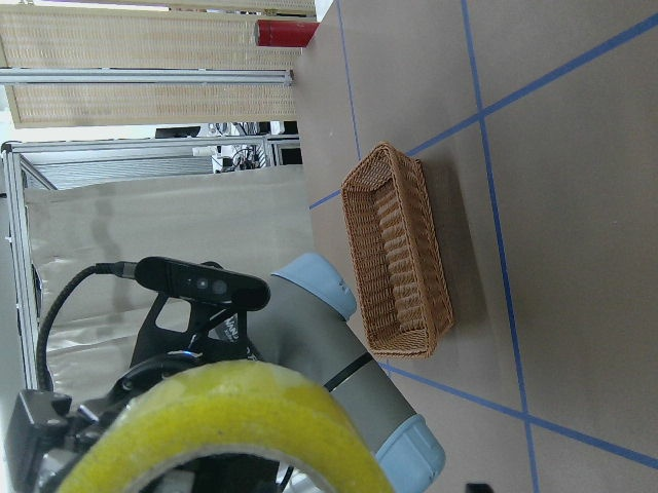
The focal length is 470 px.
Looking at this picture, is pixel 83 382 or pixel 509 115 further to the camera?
pixel 83 382

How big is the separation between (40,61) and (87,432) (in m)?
1.706

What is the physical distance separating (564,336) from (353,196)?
19.82 inches

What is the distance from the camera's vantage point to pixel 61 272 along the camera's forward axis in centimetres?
164.2

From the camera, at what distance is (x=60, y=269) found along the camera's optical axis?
5.388ft

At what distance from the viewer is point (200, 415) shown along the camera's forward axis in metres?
0.150

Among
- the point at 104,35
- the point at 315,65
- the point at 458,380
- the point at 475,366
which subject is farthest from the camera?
the point at 104,35

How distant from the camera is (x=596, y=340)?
491 millimetres

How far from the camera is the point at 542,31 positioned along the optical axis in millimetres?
514

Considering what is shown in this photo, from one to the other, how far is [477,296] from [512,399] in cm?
14.3

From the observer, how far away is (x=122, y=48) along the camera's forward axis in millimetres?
1614

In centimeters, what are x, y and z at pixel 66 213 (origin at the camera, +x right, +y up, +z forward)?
(-93.3, 11.2, 168.1)

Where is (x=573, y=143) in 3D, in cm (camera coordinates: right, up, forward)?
(25.3, 10.6, 49.2)

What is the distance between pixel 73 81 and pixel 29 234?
2.216 ft

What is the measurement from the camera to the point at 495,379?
65.7 centimetres

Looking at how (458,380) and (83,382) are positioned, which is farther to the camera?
(83,382)

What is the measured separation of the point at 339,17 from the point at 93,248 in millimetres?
1202

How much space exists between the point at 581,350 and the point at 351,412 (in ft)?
0.959

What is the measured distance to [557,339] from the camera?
0.542m

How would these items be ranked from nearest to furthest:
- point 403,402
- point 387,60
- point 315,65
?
1. point 403,402
2. point 387,60
3. point 315,65

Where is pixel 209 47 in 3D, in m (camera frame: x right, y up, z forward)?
(-0.431, 0.709, 1.704)

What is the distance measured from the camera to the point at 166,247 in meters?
1.767

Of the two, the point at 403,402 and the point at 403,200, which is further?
the point at 403,200
